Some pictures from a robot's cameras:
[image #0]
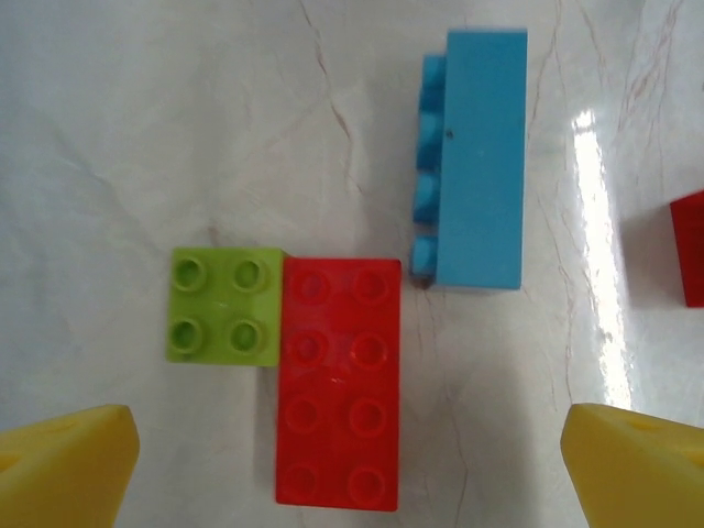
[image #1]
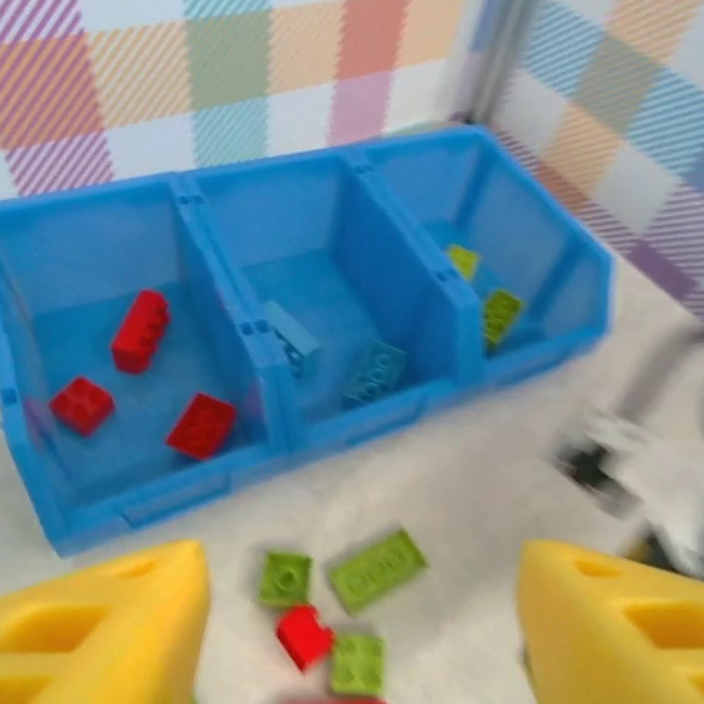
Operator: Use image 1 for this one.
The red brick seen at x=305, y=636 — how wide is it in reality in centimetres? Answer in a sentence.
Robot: Measured across, the red brick seen at x=305, y=636 comes to 2.6 cm.
